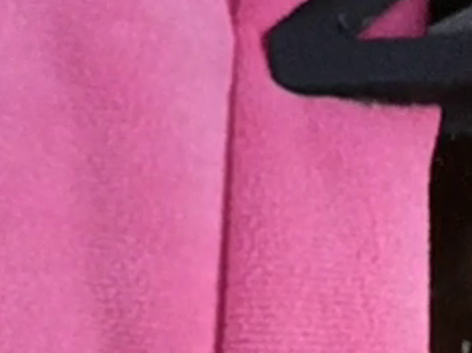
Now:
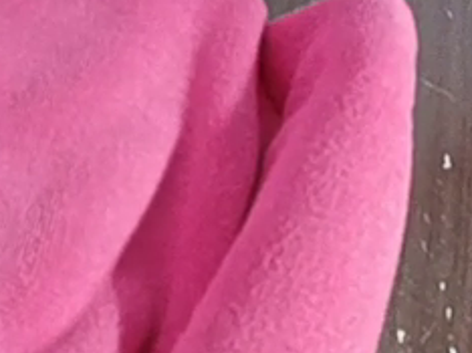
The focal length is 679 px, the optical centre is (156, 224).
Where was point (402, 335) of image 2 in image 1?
[468, 348]
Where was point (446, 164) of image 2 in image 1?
out of view
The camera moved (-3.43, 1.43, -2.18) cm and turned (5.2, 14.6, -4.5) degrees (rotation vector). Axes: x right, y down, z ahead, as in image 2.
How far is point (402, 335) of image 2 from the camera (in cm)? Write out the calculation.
Match in image 1: (468, 348)
Lens distortion: too large to triangulate
Depth ≈ 16.4 cm
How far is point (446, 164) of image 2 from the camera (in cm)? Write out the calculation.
Match in image 1: out of view, so can't triangulate
Depth ≈ 20.7 cm
